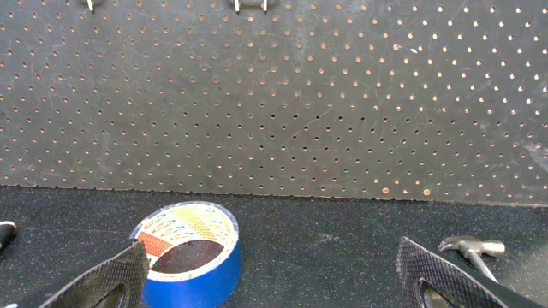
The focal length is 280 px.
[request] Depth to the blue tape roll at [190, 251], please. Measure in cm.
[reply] 28.3 centimetres
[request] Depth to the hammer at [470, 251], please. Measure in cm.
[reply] 26.1 centimetres
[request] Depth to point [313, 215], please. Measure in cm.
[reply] 33.2 centimetres
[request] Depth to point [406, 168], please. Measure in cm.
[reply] 34.2 centimetres
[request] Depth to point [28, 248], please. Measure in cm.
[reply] 28.4 centimetres
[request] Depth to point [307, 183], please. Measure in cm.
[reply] 35.3 centimetres
